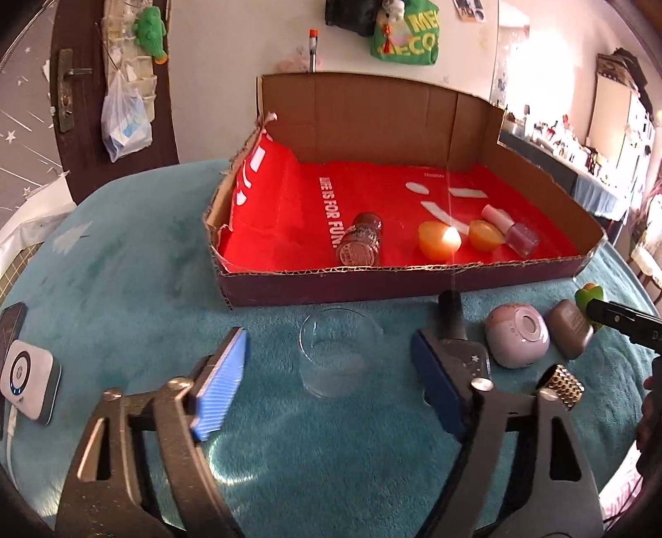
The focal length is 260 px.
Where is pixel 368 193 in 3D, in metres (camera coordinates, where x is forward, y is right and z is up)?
(0.282, 0.045, 0.081)

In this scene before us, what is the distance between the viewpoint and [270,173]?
0.252 meters

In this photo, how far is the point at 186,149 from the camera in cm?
110.4

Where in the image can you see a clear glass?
(337, 352)

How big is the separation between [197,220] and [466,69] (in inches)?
59.82

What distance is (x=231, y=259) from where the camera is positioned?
0.138m

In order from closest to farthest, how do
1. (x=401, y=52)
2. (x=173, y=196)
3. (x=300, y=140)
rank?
(x=173, y=196) → (x=300, y=140) → (x=401, y=52)

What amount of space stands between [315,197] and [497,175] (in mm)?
291

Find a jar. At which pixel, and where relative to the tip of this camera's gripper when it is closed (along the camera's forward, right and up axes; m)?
(360,242), offset (0.037, 0.021, 0.049)

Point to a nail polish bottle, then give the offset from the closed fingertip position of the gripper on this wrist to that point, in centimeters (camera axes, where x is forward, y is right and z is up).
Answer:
(521,236), offset (7.5, 19.8, 6.3)

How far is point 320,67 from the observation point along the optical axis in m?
0.928

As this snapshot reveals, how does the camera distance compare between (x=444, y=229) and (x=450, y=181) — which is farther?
(x=450, y=181)

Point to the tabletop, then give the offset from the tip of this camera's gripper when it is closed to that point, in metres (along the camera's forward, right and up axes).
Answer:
(136, 269), offset (0.049, -0.169, 0.030)

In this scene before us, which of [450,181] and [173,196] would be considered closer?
[173,196]

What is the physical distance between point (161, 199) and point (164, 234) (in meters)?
0.099

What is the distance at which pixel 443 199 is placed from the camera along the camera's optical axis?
0.291 meters

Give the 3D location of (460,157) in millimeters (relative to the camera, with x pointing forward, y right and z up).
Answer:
(351, 216, 175)

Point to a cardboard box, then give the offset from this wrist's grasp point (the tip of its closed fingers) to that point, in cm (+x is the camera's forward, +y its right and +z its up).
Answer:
(413, 284), offset (1.8, 5.2, 2.2)

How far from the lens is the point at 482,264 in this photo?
0.447ft

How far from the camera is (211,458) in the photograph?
0.086 meters

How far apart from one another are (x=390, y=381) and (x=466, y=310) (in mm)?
81

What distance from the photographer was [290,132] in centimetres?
31.4
